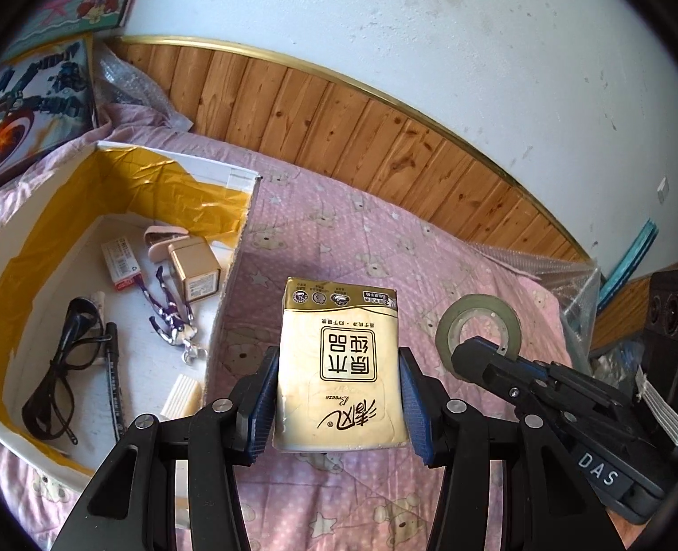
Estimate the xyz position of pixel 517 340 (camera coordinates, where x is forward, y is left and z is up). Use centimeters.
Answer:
(11.8, -9.4, -3.3)

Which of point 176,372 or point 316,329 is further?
point 176,372

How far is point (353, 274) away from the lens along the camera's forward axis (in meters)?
0.412

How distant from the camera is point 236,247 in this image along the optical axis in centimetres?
18.3

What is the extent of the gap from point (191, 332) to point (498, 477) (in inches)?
16.01

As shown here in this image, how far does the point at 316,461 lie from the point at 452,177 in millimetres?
620

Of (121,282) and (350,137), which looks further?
(350,137)

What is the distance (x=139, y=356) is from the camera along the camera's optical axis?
202 millimetres

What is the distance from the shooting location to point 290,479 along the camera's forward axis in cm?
19.0

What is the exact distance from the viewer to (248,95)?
1.554 feet

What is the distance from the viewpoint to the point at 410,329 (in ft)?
1.256

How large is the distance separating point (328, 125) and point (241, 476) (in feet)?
1.983

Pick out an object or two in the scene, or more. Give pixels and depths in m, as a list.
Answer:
- pink quilt (363, 236): 0.493 m
- small carton (193, 267): 0.247 m
- white box (150, 325): 0.227 m
- tissue pack (340, 365): 0.102 m
- figurine (170, 316): 0.231 m
- pen (112, 365): 0.171 m

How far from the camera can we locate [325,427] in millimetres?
89

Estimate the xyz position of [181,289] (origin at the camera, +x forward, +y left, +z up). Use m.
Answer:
(0.247, 0.161, -0.014)

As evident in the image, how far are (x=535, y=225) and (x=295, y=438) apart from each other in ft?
2.718

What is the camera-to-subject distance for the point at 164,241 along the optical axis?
0.912 ft

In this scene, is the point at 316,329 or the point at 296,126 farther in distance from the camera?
the point at 296,126
